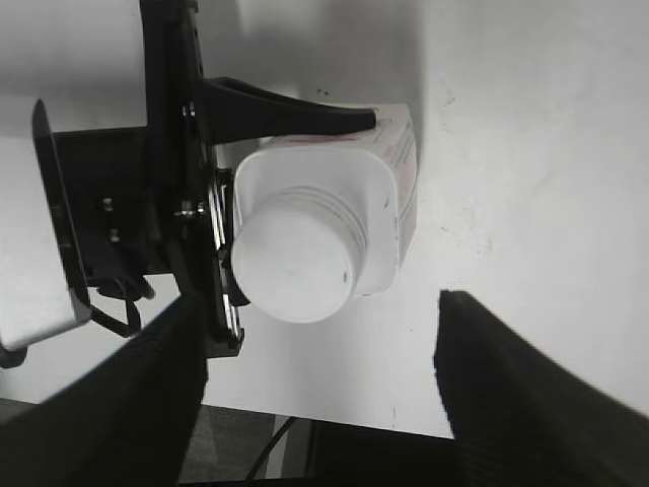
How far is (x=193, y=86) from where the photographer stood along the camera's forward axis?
19.7 centimetres

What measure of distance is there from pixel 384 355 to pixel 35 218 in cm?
22.5

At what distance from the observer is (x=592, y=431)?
6.6cm

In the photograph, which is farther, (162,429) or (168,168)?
(168,168)

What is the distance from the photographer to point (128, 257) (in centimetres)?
20.1

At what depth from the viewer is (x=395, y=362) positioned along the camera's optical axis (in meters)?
0.31

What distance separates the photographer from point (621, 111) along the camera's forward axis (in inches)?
8.62

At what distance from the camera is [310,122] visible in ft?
0.66

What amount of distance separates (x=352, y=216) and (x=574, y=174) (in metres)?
0.14

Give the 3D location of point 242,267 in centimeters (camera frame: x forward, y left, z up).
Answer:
(15.4, 2.6, -1.3)

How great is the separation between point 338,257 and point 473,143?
12.7 cm

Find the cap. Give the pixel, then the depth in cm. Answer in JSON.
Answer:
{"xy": [295, 266], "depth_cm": 15.0}

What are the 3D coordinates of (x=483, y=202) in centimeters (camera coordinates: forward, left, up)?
(25.3, -7.9, 1.1)

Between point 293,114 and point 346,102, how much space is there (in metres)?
0.06

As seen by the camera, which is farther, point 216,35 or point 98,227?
point 216,35

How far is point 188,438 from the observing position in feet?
0.35

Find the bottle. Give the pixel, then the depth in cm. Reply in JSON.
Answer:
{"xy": [390, 194], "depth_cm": 16.6}

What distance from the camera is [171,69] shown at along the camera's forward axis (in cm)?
20.1

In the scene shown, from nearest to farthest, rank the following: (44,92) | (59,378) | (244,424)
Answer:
(44,92), (59,378), (244,424)
